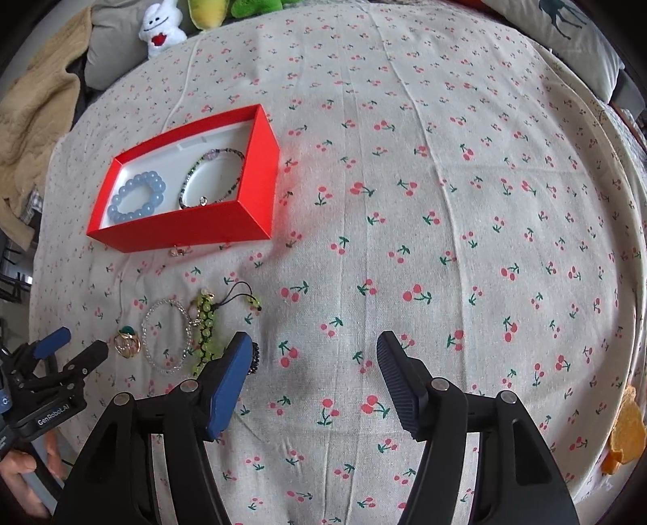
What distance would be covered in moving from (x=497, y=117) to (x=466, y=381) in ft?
0.85

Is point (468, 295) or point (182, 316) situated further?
point (182, 316)

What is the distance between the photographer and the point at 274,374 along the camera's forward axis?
0.504 ft

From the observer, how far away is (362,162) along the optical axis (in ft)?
0.61

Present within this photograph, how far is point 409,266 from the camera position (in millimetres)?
157

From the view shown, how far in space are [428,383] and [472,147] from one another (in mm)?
206

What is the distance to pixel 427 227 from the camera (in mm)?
160

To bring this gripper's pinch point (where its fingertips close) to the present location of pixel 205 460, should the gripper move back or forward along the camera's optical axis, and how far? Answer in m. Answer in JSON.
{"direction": "back", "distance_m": 0.081}

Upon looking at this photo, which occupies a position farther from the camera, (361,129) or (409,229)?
(361,129)

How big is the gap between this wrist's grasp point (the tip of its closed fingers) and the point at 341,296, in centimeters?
3.9

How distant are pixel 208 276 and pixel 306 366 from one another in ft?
0.34

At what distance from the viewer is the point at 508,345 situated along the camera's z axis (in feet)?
0.42

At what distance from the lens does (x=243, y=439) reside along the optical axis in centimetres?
13.7

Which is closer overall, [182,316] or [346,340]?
[346,340]

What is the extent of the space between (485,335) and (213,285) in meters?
0.20

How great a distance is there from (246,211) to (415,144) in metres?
0.15

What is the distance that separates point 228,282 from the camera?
0.18 metres

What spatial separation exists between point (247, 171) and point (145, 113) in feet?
1.14

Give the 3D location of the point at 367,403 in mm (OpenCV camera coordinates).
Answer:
(31, 81, 136)

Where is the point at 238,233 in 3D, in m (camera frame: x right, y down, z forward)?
(-0.057, -0.028, 0.173)

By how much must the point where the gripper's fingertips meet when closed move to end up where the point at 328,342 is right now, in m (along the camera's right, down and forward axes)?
(0.006, 0.008, 0.026)

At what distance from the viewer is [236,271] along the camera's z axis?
0.594 feet

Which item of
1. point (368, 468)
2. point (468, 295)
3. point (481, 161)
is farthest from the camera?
point (481, 161)

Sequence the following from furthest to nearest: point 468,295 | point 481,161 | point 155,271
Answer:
point 155,271 → point 481,161 → point 468,295

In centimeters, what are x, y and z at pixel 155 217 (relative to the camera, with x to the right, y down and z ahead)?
(-11.1, -3.8, 14.3)

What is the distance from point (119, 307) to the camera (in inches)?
7.54

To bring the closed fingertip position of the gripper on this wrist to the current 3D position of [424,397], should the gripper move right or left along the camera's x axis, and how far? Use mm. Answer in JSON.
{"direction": "right", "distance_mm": 34}
